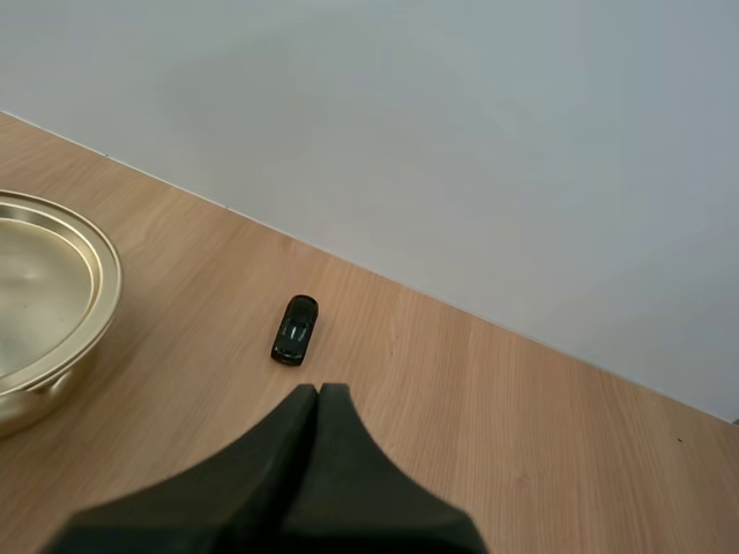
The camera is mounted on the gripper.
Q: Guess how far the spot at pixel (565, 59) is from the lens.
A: It's 314 mm away.
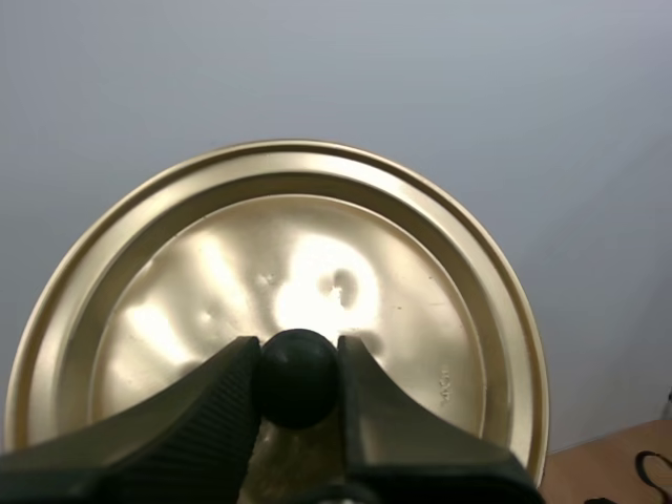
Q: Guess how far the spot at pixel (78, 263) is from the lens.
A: It's 128 mm away.
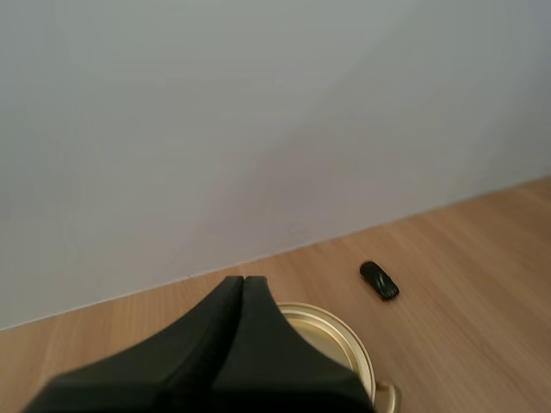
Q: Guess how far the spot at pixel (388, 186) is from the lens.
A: It's 557 mm away.
